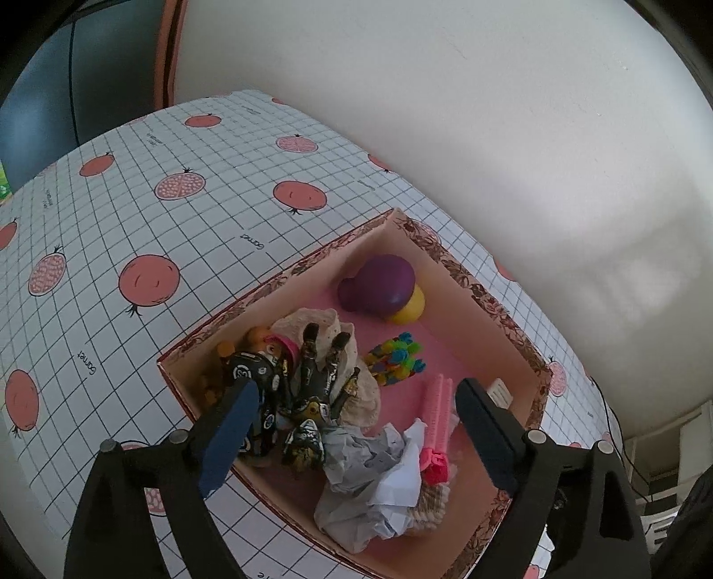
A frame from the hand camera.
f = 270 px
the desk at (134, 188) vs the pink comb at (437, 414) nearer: pink comb
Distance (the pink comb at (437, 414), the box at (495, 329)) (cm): 9.5
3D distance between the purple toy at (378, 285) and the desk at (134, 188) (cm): 33.3
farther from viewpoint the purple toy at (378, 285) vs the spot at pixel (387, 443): purple toy at (378, 285)
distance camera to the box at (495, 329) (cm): 23.2
